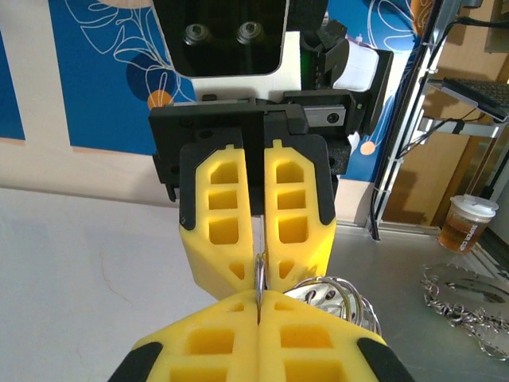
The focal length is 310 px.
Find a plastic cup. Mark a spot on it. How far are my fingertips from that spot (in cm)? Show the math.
Where the fingertips would meet: at (260, 307), depth ≈ 9.4 cm
Plastic cup: at (467, 223), depth ≈ 74.1 cm
Ahead = object depth - fingertip depth = 74.1 - 9.4 = 64.7 cm
Right of the fingertips ≈ 50.6 cm
Down from the fingertips ≈ 4.3 cm
Total distance = √(ahead² + right² + down²) = √(64.7² + 50.6² + 4.3²) = 82.2 cm
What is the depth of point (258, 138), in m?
0.145
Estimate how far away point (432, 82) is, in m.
0.647
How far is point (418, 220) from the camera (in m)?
1.086
